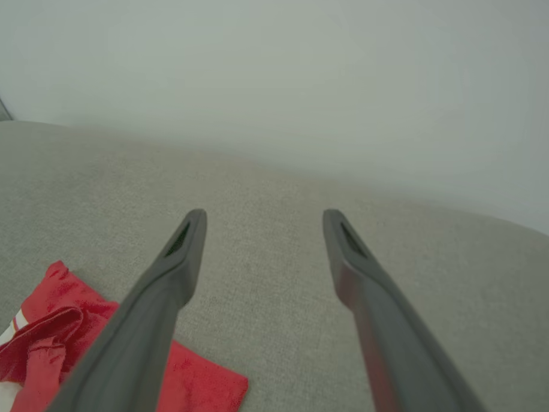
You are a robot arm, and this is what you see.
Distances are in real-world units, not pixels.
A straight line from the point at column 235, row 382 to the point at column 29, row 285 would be 241mm long.
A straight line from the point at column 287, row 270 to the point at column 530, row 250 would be 322mm long.
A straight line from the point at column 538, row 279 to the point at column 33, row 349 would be 511mm long.
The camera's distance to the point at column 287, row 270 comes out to 324mm.
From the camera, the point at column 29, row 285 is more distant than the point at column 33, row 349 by 87mm.
